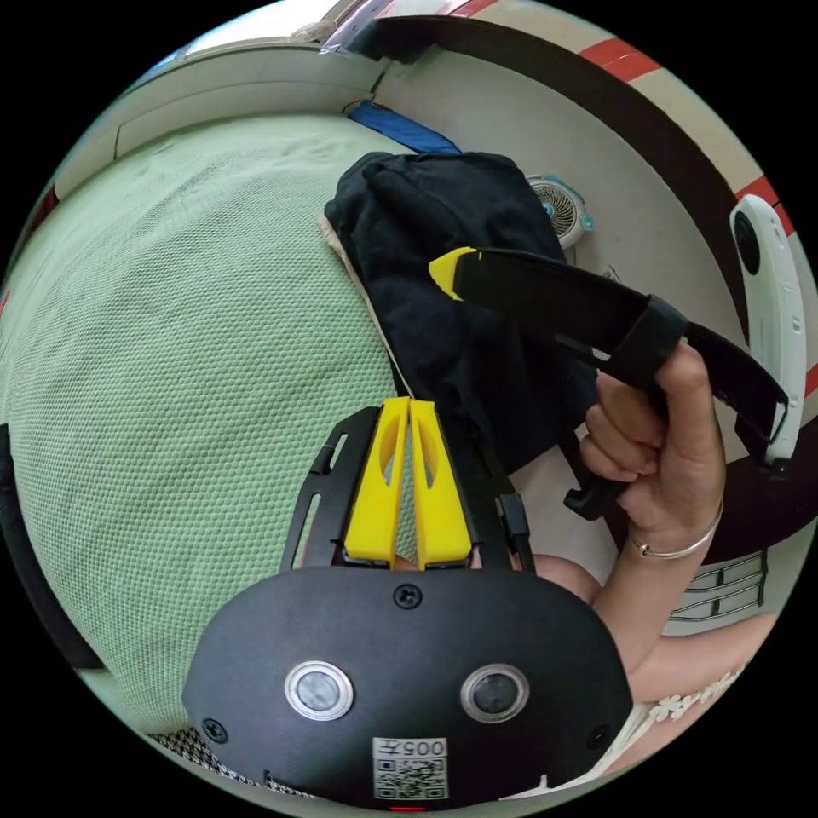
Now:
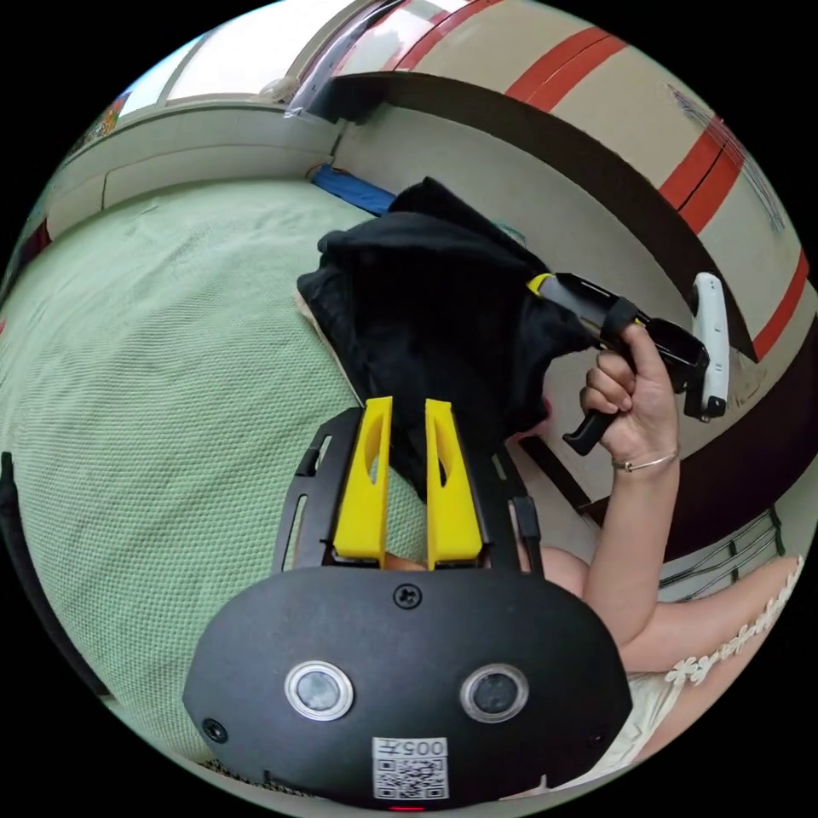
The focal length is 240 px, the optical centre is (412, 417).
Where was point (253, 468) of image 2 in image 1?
[255, 430]
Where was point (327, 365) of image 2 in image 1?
[355, 307]
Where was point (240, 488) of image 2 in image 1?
[239, 454]
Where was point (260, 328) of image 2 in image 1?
[276, 259]
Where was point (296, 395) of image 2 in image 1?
[313, 341]
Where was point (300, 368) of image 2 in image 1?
[321, 309]
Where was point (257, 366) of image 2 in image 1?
[269, 304]
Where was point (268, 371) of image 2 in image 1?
[282, 309]
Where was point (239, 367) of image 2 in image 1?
[246, 305]
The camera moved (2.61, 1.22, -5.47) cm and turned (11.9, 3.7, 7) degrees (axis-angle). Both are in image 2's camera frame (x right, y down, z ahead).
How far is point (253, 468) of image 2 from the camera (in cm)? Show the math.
Same point in image 1: (255, 430)
Lens distortion: too large to triangulate
Depth by eye ≈ 23.2 cm
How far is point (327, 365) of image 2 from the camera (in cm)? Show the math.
Same point in image 1: (355, 307)
Lens distortion: small
Corrected for the turn = (355, 307) rotated by (-11.9, -3.7, -7) degrees = (333, 369)
Disparity in x = 333 - 327 = 6 px, too small to triangulate
Depth by eye ≈ 34.2 cm
